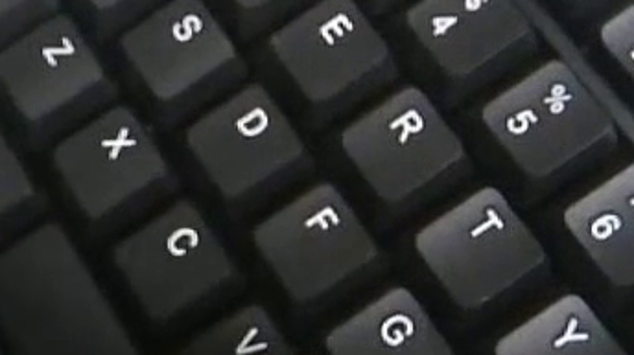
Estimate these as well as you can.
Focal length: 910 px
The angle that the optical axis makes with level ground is 75°.
